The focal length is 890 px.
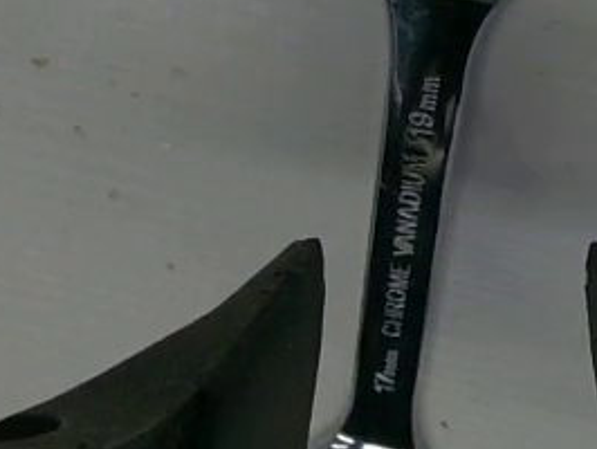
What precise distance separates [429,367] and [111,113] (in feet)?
0.291

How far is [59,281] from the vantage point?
0.685ft

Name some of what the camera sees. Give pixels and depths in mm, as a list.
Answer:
- silver wrench (420, 126): 169 mm

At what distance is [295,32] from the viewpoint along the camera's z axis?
0.164 meters

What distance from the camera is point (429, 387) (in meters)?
0.207

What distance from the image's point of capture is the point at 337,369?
0.209m

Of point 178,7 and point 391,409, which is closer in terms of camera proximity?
point 178,7

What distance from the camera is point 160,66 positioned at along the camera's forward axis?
174 mm

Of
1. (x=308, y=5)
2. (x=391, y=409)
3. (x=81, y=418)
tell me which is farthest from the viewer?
(x=391, y=409)

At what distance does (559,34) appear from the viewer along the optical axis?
0.504 feet

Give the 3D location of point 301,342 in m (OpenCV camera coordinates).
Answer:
(0.001, 0.017, 0.131)

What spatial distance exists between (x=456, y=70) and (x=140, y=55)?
6.0 cm

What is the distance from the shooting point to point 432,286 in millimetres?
190

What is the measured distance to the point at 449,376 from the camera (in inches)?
8.02

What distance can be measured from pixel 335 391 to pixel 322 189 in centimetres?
5.5

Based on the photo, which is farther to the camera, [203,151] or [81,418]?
[203,151]

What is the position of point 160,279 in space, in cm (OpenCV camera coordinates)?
(-2.9, 1.1, 20.3)

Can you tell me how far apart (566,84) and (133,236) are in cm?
9.7
